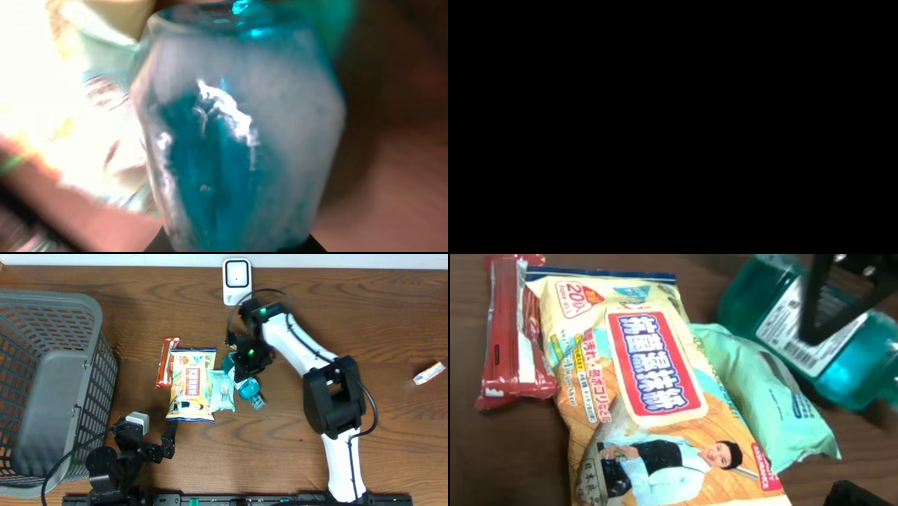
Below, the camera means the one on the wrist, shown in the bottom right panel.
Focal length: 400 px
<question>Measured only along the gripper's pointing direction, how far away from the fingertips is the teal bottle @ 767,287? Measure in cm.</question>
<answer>22.6 cm.</answer>
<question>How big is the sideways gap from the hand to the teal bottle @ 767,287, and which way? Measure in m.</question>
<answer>Right 0.105 m.</answer>
